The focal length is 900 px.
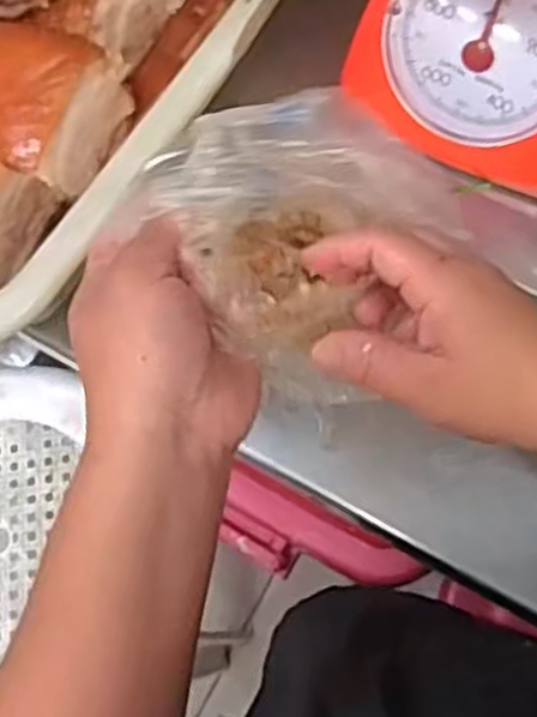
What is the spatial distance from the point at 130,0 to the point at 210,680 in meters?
0.97

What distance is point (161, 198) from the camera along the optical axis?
348 millimetres

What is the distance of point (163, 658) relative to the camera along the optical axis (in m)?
0.32

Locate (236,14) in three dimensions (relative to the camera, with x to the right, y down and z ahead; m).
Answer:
(-0.014, -0.155, 0.391)

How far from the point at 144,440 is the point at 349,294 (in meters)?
0.13

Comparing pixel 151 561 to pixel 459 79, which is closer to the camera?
pixel 151 561

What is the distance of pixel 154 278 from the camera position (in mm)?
313

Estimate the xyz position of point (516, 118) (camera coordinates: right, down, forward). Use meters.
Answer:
(0.134, -0.131, 0.464)

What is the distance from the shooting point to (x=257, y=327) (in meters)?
0.35

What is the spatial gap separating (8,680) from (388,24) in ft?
1.16

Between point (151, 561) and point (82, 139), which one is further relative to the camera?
point (82, 139)

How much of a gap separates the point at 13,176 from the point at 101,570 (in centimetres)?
17.5

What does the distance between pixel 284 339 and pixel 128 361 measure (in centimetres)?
7.3

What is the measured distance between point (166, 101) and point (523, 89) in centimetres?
19.6

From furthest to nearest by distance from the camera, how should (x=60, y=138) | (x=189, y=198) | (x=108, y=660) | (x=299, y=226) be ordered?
1. (x=299, y=226)
2. (x=60, y=138)
3. (x=189, y=198)
4. (x=108, y=660)

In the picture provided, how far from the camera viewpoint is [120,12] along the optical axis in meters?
0.43

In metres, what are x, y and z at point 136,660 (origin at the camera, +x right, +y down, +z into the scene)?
(-0.041, 0.096, 0.310)

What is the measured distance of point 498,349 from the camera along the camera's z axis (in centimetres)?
31.4

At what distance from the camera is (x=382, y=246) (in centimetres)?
34.1

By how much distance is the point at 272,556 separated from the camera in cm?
72.3

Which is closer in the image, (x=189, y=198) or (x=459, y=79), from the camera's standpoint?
(x=189, y=198)

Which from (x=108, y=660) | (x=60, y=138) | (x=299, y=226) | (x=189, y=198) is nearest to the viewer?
(x=108, y=660)

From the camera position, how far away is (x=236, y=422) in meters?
0.33
